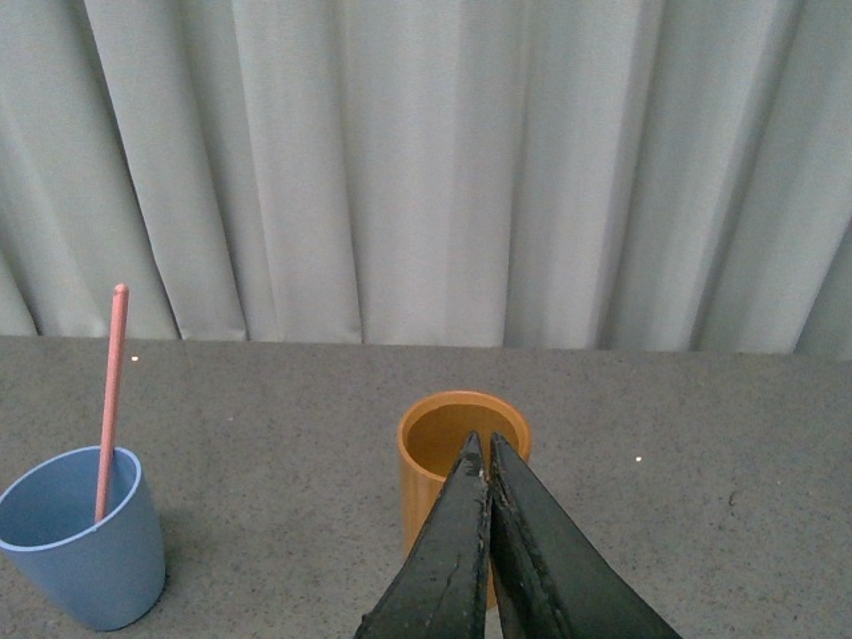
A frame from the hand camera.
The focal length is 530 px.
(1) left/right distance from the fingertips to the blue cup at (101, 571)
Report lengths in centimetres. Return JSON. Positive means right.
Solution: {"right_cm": -19.8}
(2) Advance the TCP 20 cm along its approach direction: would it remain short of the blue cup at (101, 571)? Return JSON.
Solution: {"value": false}
